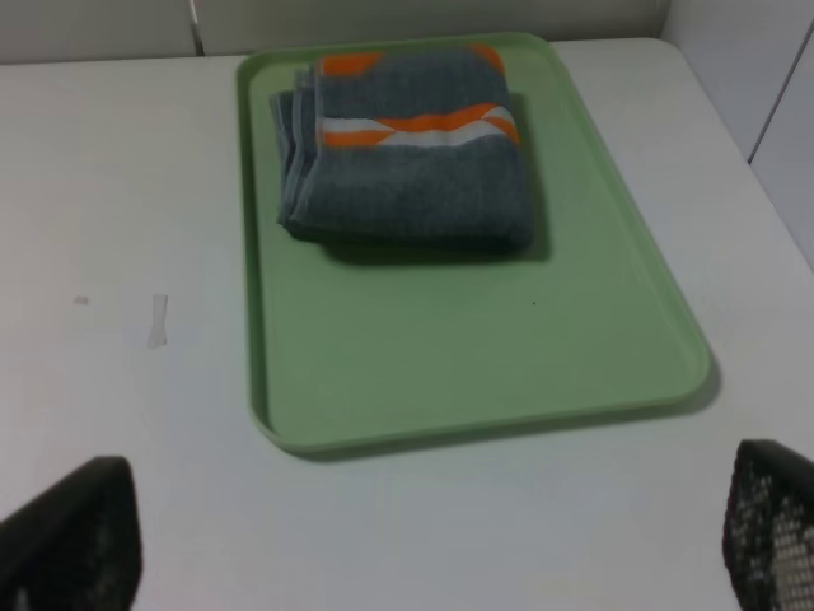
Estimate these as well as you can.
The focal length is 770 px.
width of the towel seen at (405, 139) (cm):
14.3
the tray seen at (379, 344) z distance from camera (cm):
44.8
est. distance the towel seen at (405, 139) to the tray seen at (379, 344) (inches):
5.3
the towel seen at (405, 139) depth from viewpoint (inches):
19.2
